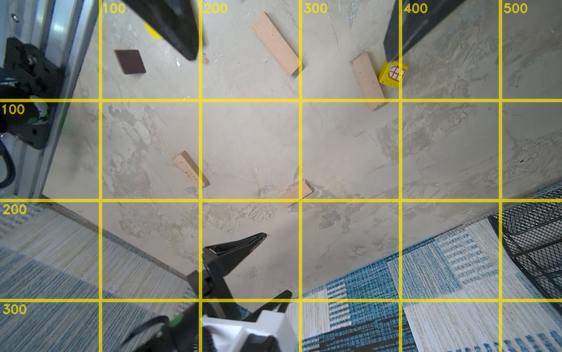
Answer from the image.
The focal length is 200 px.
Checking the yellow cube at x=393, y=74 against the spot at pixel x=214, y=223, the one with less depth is the yellow cube at x=393, y=74.
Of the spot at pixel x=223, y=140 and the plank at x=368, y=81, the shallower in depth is the plank at x=368, y=81.
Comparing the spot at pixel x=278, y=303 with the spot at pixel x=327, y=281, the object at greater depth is the spot at pixel x=327, y=281.
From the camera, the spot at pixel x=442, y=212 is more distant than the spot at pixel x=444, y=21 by 17 cm.
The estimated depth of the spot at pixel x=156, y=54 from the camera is 30 cm.
